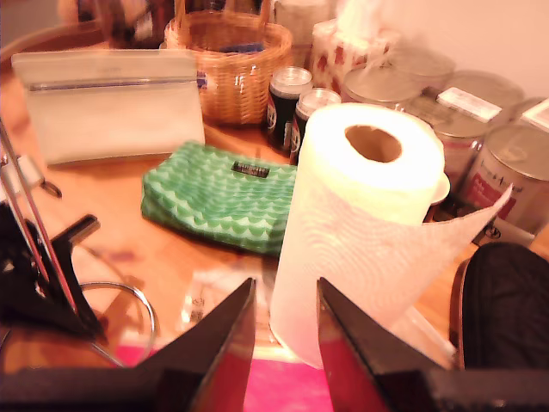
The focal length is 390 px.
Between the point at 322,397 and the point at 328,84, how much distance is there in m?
0.51

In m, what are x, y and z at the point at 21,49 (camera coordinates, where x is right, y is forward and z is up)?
(-0.493, 0.767, 0.305)

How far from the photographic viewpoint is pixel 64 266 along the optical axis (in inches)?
13.23

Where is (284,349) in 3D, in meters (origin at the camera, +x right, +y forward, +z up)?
(0.010, 0.373, -0.138)

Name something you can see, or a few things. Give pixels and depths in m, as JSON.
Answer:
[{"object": "paper towel roll", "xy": [366, 232], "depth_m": 0.224}]

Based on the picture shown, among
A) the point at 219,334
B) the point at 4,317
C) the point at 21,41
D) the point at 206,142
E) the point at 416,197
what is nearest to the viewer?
the point at 219,334

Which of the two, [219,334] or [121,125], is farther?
[121,125]

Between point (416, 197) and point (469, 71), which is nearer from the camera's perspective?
point (416, 197)

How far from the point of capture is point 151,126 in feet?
1.84

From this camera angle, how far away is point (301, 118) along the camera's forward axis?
1.625 ft

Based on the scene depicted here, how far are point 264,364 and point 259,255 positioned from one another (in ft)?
0.42

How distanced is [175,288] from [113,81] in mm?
291

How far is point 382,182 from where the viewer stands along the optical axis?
228 mm

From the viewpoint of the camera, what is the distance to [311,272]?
0.916ft

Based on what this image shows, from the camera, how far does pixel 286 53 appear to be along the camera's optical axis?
59.4 cm

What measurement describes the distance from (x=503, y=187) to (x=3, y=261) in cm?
48.3

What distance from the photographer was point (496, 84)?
0.54 metres

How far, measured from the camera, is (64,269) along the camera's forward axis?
0.33 m
